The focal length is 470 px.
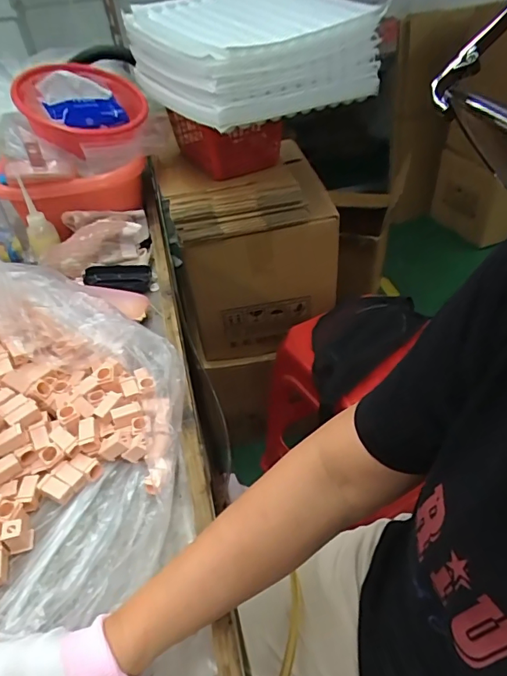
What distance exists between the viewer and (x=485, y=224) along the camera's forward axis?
1.83 metres

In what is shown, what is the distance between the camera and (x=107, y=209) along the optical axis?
34.49 inches

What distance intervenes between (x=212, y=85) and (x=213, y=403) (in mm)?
697

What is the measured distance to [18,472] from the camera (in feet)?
1.70

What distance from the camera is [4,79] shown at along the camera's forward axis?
1.14 meters

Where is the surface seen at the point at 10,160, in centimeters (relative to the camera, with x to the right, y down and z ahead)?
(-40.2, -29.2, 78.3)

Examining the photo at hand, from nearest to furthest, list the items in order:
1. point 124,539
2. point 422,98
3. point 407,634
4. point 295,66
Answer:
1. point 407,634
2. point 124,539
3. point 295,66
4. point 422,98

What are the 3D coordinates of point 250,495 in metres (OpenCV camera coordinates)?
(-0.003, 0.132, 0.383)

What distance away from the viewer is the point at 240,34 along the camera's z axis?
846 mm

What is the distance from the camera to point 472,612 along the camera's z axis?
0.823 ft

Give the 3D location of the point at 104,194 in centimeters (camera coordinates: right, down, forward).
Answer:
(-26.4, -25.3, 83.7)

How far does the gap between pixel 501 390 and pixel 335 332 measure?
1.904 feet

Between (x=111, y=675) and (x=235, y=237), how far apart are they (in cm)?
71.7

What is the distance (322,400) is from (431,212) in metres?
1.48

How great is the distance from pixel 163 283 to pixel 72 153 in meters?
0.29

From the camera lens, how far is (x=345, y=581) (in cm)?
47.6

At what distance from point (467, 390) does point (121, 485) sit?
39.3 cm

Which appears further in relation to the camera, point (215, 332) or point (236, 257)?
point (215, 332)

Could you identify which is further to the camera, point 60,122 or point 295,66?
point 60,122

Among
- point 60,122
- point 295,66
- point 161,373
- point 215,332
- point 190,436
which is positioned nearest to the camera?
point 190,436

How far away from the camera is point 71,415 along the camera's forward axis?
0.54 m

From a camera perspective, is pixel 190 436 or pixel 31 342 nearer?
pixel 190 436

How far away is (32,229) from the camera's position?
2.714 ft
